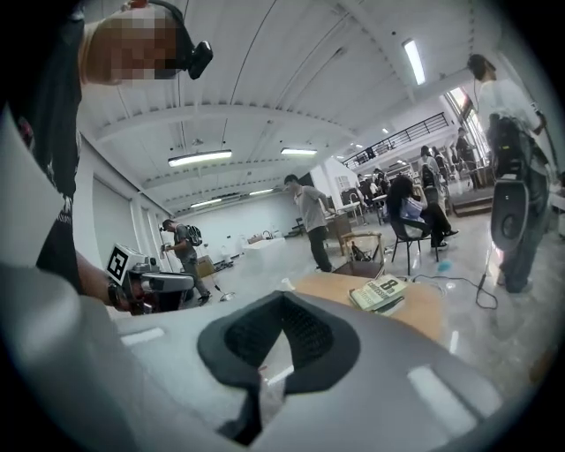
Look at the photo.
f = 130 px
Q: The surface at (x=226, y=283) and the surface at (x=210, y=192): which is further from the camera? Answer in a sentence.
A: That's the surface at (x=210, y=192).
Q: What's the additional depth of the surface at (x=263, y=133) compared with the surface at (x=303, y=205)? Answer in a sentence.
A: It's 0.72 m farther away.
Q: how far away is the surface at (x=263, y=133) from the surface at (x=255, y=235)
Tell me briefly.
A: About 3.48 m, straight-line.
